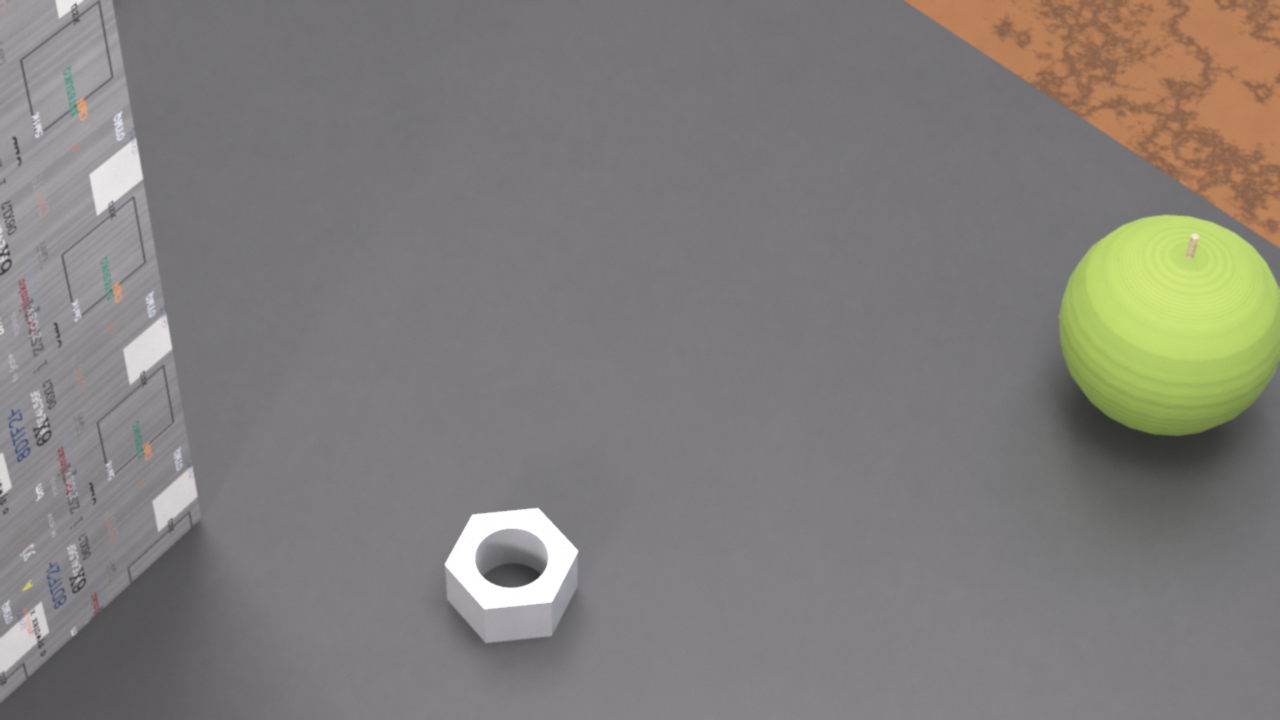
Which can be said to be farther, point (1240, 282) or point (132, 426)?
point (1240, 282)

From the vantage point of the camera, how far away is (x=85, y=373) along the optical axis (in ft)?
2.73

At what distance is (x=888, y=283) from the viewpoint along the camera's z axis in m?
1.01

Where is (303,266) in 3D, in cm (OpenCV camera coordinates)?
(-12.6, -3.5, 101.2)

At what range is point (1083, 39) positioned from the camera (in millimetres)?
2393

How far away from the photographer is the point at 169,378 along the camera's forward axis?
873 millimetres

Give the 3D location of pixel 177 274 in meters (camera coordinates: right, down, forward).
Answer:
(-0.172, -0.032, 1.008)

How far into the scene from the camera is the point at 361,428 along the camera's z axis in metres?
0.96

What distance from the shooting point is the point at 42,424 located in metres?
0.83

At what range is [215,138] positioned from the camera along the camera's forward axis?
3.457 ft

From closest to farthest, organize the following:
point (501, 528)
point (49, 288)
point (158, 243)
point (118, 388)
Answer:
1. point (49, 288)
2. point (118, 388)
3. point (501, 528)
4. point (158, 243)

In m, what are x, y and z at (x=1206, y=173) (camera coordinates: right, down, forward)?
(0.479, -0.158, 2.291)

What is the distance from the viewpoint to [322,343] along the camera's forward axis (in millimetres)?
988

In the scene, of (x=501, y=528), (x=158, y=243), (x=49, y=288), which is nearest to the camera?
(x=49, y=288)

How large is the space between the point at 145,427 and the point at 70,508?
36 mm

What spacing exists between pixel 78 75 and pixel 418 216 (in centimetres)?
28.5

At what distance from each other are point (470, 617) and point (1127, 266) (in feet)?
0.83

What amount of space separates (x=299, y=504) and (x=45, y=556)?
106 mm

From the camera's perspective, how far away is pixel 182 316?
99.5 cm

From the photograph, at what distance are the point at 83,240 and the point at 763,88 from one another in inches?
14.20

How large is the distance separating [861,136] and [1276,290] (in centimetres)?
19.3

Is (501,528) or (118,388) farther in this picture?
(501,528)

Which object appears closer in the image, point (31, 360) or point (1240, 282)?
point (31, 360)
